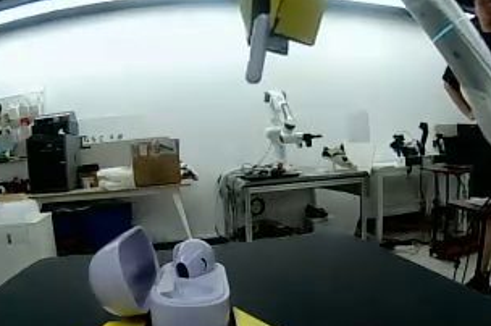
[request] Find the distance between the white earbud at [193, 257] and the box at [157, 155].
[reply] Looks like 238.7 cm.
